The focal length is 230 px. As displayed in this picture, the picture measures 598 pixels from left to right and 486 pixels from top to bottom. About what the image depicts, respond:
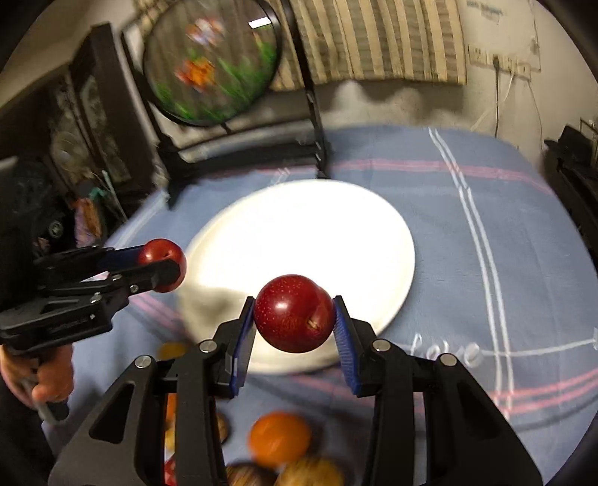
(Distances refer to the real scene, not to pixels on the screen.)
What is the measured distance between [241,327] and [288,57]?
0.886 m

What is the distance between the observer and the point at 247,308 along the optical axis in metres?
0.104

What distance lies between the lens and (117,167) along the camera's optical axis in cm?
123.4

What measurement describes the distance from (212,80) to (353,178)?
12.03 inches

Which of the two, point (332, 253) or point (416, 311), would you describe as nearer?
point (416, 311)

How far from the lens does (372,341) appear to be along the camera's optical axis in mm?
75

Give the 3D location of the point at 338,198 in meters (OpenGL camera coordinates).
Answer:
(0.053, 0.058, -0.286)

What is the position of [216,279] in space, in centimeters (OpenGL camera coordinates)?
(-9.4, -4.2, -25.7)

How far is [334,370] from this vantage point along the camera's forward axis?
6.33 inches

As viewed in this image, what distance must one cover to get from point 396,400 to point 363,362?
22mm

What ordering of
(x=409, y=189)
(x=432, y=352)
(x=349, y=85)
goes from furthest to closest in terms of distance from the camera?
(x=349, y=85) > (x=409, y=189) > (x=432, y=352)

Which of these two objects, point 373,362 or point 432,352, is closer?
point 373,362

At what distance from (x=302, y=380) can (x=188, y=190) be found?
18.57 inches

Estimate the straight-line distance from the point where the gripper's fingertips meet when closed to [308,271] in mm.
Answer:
110

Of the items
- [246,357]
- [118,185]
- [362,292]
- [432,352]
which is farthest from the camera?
[118,185]

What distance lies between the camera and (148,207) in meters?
0.467

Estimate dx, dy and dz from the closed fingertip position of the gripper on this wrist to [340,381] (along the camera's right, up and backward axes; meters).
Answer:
(0.033, -0.070, -0.023)

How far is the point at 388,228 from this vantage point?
0.741 ft

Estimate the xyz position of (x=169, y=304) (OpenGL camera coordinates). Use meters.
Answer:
(-0.160, -0.076, -0.250)

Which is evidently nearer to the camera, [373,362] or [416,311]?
[373,362]

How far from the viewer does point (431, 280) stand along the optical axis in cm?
19.0

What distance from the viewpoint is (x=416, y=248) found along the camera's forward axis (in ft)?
0.721

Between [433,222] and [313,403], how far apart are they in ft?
0.743

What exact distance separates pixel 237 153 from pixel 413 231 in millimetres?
353

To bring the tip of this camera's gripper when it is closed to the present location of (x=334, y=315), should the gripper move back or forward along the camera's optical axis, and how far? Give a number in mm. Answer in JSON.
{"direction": "back", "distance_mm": 23}

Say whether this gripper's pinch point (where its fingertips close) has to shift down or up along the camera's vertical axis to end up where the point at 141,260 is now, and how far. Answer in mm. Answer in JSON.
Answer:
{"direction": "up", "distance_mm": 24}

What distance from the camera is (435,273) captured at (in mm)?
194
